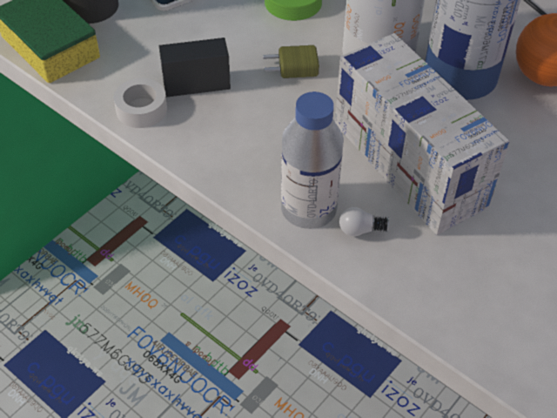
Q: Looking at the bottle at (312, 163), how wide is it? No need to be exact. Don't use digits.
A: forty-eight millimetres
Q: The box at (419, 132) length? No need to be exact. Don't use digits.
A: one hundred eighty-four millimetres
